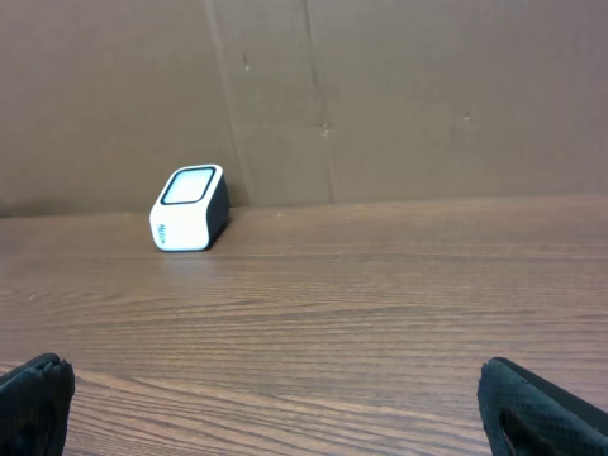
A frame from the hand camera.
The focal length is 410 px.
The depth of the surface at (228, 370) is 35.6 cm.
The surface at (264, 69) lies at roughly 58.6 cm from the camera.
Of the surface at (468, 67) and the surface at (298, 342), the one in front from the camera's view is the surface at (298, 342).
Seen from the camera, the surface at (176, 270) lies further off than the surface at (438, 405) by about 24.0 cm.
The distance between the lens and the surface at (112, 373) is 37.5 cm.
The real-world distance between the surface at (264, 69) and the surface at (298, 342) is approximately 39.7 cm.
